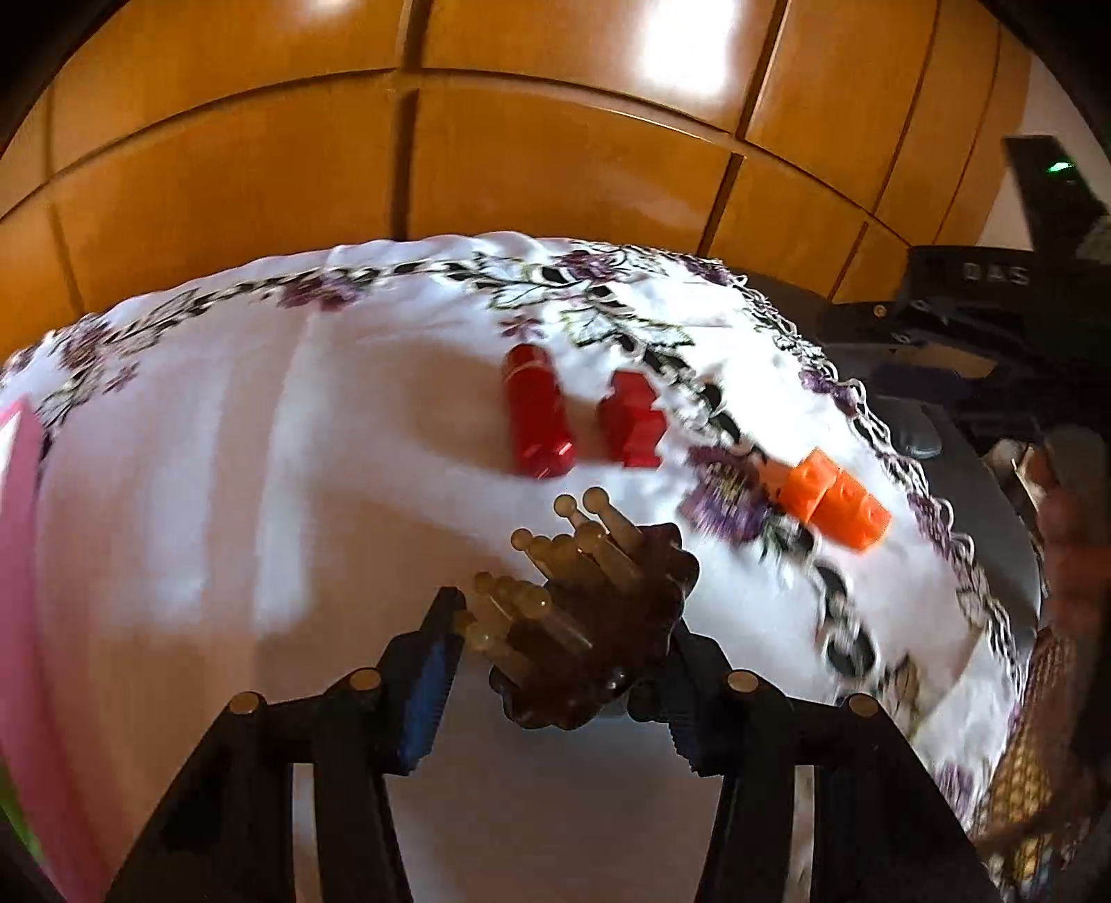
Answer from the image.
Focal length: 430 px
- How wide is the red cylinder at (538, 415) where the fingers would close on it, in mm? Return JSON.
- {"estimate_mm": 23}
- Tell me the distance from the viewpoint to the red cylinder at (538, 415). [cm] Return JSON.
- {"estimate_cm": 17.0}
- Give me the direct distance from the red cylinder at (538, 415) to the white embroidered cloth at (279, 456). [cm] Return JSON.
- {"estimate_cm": 11.0}
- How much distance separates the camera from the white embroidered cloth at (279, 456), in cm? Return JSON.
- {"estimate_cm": 15.0}
